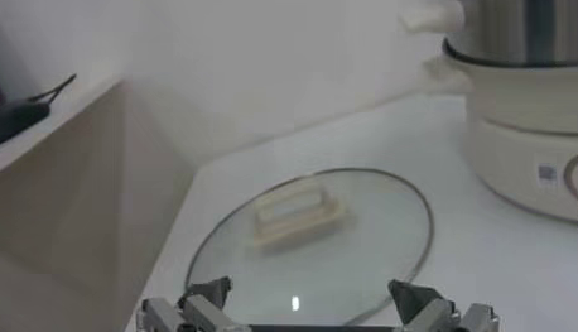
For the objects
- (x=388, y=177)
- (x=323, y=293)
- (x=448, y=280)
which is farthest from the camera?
(x=388, y=177)

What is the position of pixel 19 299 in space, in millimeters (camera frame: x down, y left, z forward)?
(304, 613, 934)

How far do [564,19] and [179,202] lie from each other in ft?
2.283

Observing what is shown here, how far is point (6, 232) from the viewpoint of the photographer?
849mm

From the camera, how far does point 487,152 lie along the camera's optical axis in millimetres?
394

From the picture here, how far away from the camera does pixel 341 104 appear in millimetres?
723

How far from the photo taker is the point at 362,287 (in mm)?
369

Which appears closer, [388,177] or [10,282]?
[388,177]

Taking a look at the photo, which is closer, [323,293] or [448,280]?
[448,280]

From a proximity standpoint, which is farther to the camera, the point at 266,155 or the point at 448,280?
the point at 266,155

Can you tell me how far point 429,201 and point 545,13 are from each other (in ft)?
0.728

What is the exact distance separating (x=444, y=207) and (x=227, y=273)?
24.2 cm

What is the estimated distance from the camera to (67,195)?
0.810 meters

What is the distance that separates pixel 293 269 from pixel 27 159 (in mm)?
618

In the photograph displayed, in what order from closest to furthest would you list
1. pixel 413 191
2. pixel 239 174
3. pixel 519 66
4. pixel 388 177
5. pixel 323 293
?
1. pixel 519 66
2. pixel 323 293
3. pixel 413 191
4. pixel 388 177
5. pixel 239 174

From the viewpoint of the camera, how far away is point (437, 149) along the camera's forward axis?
53.2 cm

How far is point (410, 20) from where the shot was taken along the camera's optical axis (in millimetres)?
359

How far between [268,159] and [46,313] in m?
0.691

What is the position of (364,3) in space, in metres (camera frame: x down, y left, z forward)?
(-0.250, -0.116, 0.648)

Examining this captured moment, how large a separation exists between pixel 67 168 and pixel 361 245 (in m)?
0.617

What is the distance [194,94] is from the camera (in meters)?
0.721

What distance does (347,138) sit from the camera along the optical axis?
2.140 feet

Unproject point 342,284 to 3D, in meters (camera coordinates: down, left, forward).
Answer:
(0.110, -0.050, 0.380)
